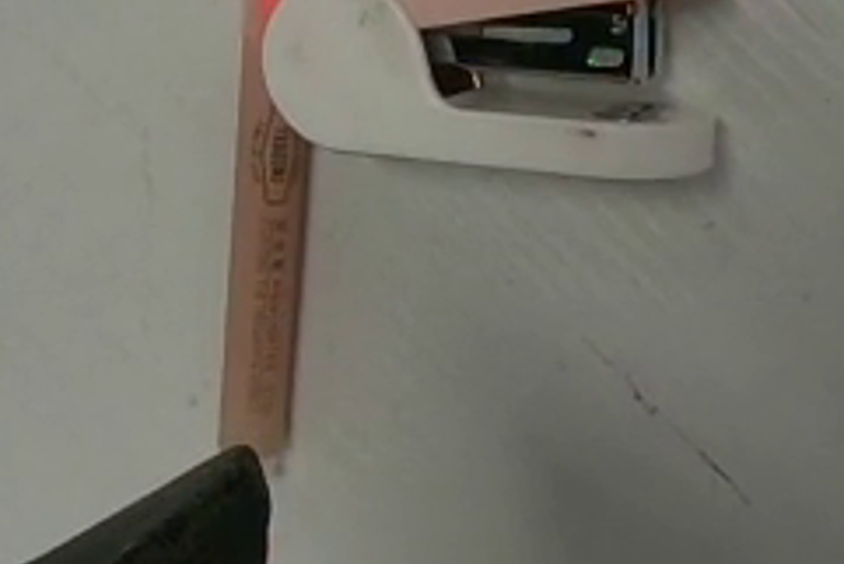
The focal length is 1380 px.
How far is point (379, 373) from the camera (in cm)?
24.4
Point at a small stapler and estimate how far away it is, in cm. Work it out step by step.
Location: (492, 36)
Edges: (267, 28), (660, 28)
Size in pixels = 660 − 267 = 393 px
Physical size ≈ 5.8 cm
Distance = focal length × physical size / size in pixels = 1380 × 5.8 / 393 = 20.4 cm
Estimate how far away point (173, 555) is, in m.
0.119
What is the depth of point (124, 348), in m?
0.258
